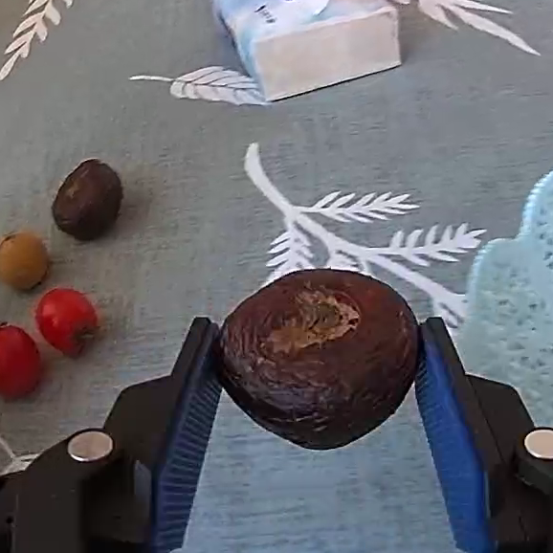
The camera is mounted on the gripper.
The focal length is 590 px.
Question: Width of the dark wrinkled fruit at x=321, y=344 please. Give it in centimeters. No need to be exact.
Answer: 4

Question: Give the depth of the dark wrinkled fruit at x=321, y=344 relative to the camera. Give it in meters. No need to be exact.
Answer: 0.11

